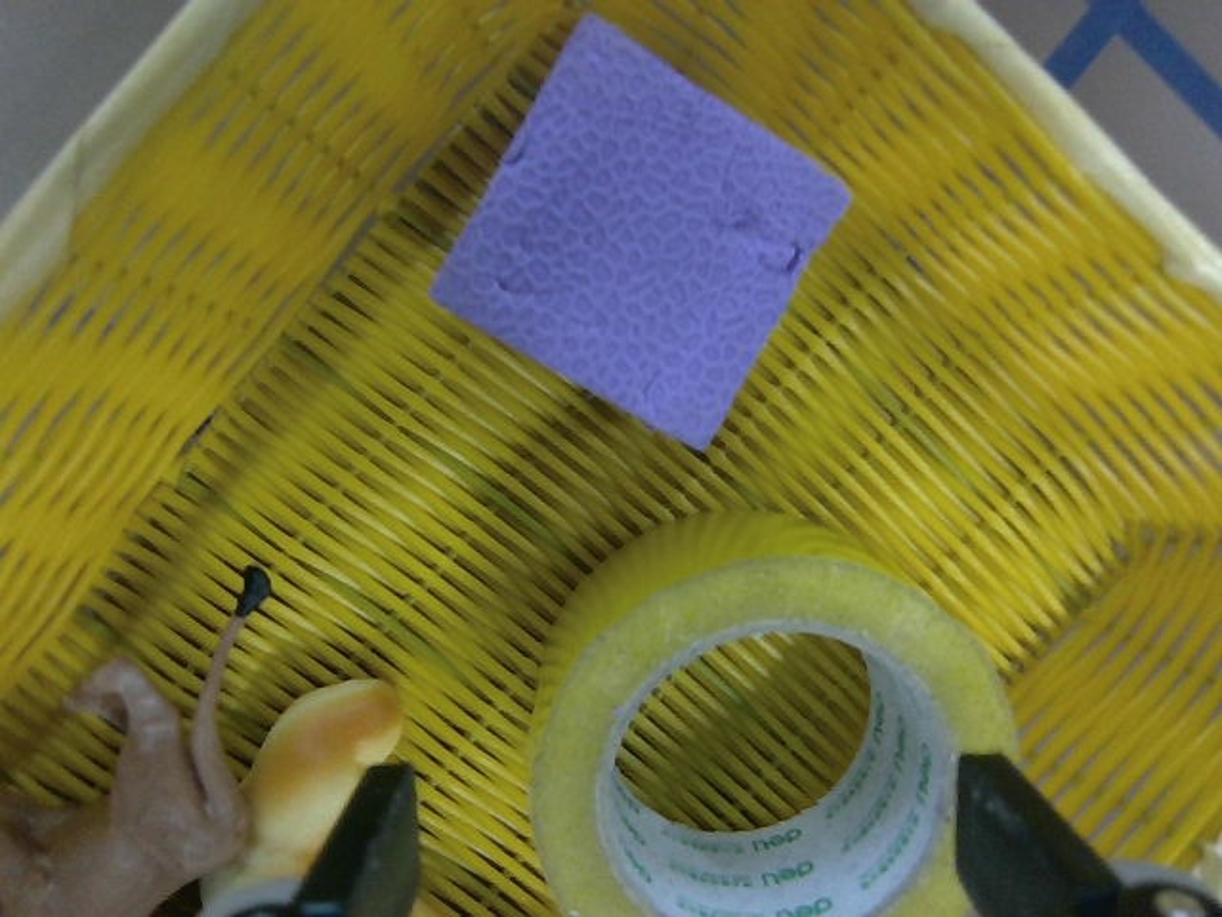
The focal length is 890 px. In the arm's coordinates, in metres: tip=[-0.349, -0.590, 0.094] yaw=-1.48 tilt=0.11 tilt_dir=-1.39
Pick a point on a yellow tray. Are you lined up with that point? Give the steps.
Yellow tray: pixel (982, 392)
Where the gripper would land: (652, 708)
Error right in the picture ≈ 0.101 m
Error up in the picture ≈ 0.067 m
Picture right, in the arm's axes = (cos(yaw), sin(yaw)) = (cos(-1.48), sin(-1.48)) = (0.091, -0.996)
Picture up, in the arm's axes = (-sin(yaw), cos(yaw)) = (0.996, 0.091)
Move = error right × picture right + error up × picture up = 0.101 × (0.091, -0.996) + 0.067 × (0.996, 0.091) = (0.076, -0.094) m
New position = tip + move = (-0.349, -0.590) + (0.076, -0.094) = (-0.273, -0.684) m
Distance to move = √(0.076² + (-0.094)²) = 0.121 m
Lined up (within 0.02 m)? 0.121 ≥ 0.02, so no
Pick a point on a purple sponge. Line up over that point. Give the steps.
Purple sponge: pixel (646, 228)
Where the gripper would land: (652, 708)
Error right in the picture ≈ -0.003 m
Error up in the picture ≈ 0.101 m
Picture right, in the arm's axes = (cos(yaw), sin(yaw)) = (cos(-1.48), sin(-1.48)) = (0.091, -0.996)
Picture up, in the arm's axes = (-sin(yaw), cos(yaw)) = (0.996, 0.091)
Move = error right × picture right + error up × picture up = -0.003 × (0.091, -0.996) + 0.101 × (0.996, 0.091) = (0.100, 0.012) m
New position = tip + move = (-0.349, -0.590) + (0.100, 0.012) = (-0.249, -0.578) m
Distance to move = √(0.100² + 0.012²) = 0.101 m
Lined up already (within 0.02 m)? 0.101 ≥ 0.02, so no
